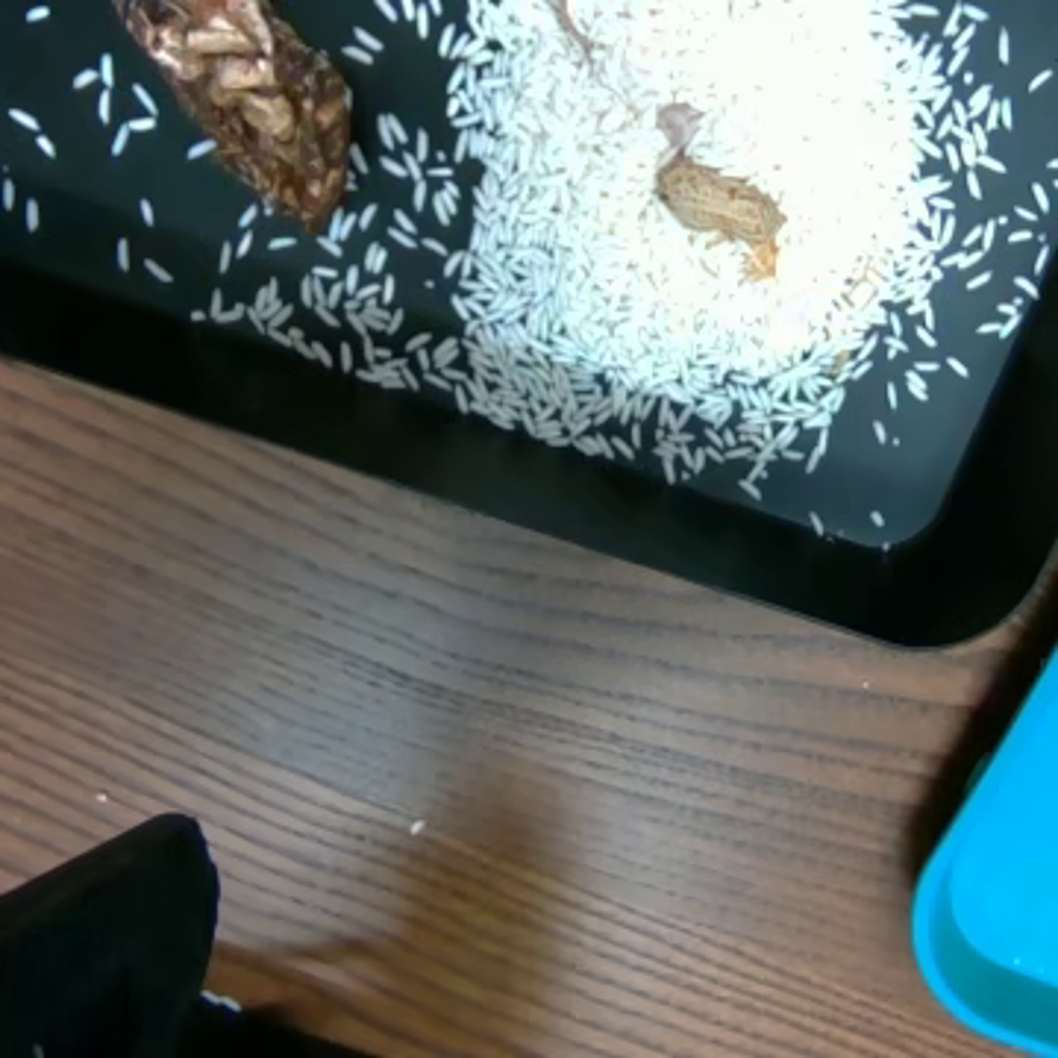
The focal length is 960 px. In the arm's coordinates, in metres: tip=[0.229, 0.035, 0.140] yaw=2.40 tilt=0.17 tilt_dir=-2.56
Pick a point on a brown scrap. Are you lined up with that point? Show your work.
Brown scrap: at (263, 92)
Where the gripper would land: (646, 522)
Gap right in the image ≈ -0.074 m
Gap up in the image ≈ 0.088 m
Image right, in the arm's axes = (cos(yaw), sin(yaw)) = (cos(2.40), sin(2.40)) = (-0.737, 0.675)
Image up, in the arm's axes = (-sin(yaw), cos(yaw)) = (-0.675, -0.737)
Move = gap right * image right + gap up * image up = -0.074 * (-0.737, 0.675) + 0.088 * (-0.675, -0.737) = (-0.005, -0.115) m
Target = tip + move = (0.229, 0.035) + (-0.005, -0.115) = (0.224, -0.080) m
Distance to move = sqrt((-0.005)^2 + (-0.115)^2) = 0.115 m
Lined up (within 0.02 m)? 0.115 >= 0.02, so no
